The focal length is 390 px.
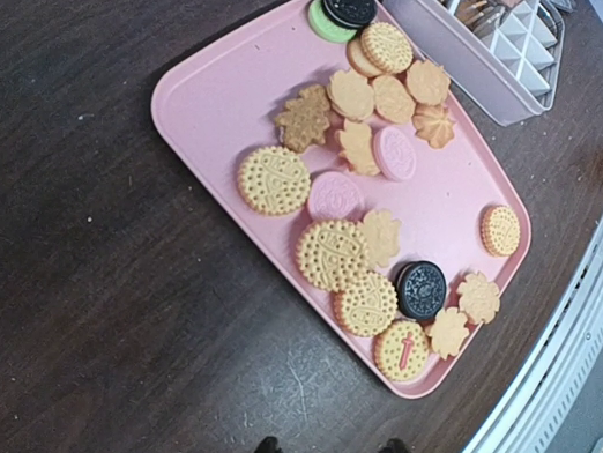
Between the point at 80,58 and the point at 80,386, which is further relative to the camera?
the point at 80,58

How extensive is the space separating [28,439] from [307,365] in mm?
204

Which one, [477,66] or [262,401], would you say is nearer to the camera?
[262,401]

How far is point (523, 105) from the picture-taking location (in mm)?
314

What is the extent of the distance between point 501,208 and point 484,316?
0.10 meters

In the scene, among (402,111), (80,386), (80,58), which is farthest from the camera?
(402,111)

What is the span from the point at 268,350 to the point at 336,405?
6.8 centimetres

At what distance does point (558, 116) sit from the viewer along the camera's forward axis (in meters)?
0.41

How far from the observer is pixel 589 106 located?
17.57 inches

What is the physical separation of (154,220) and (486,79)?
0.992 feet

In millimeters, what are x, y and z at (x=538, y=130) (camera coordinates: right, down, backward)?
(272, -117, -384)

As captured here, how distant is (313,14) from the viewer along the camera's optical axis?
27.9cm

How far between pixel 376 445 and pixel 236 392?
0.12 meters

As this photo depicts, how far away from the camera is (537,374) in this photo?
1.129 ft

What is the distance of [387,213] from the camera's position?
27.4 cm

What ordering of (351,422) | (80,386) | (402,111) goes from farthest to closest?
(402,111) → (351,422) → (80,386)

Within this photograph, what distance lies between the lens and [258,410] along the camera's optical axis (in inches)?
9.58

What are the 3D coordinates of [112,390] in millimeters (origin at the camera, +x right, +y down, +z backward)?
(-122, 101, -213)

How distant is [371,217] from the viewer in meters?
0.27

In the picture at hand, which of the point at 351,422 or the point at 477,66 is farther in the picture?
the point at 477,66

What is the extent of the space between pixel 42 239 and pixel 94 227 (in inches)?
1.42

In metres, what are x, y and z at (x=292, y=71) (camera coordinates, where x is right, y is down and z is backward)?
(-0.008, -0.117, -0.278)

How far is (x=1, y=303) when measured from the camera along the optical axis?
0.19 m
